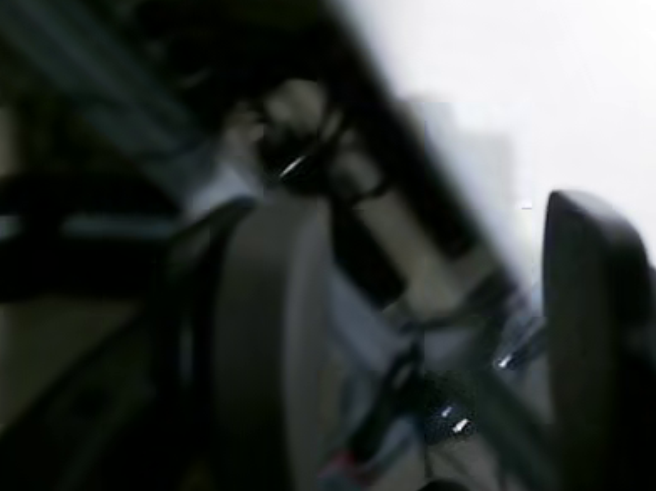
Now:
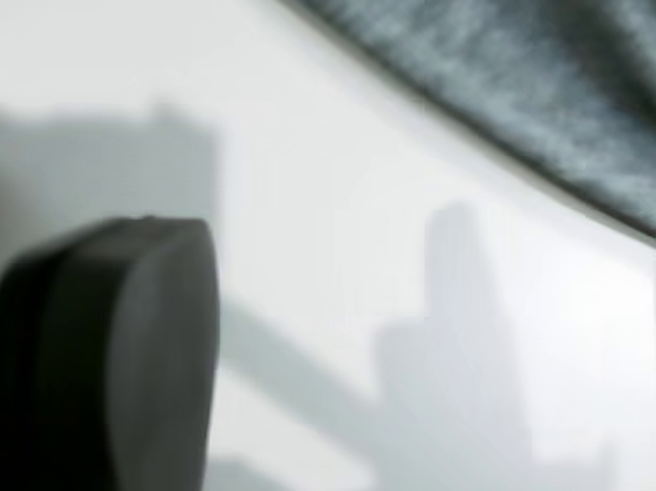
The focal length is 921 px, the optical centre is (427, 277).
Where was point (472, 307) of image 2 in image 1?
out of view
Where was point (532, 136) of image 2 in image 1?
out of view
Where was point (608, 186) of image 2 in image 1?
out of view
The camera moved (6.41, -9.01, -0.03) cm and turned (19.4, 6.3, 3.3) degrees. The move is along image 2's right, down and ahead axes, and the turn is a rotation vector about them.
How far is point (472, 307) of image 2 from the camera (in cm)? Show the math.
Match in image 1: out of view, so can't triangulate
Depth ≈ 19.9 cm
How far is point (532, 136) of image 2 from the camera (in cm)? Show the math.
Match in image 1: out of view, so can't triangulate
Depth ≈ 20.0 cm
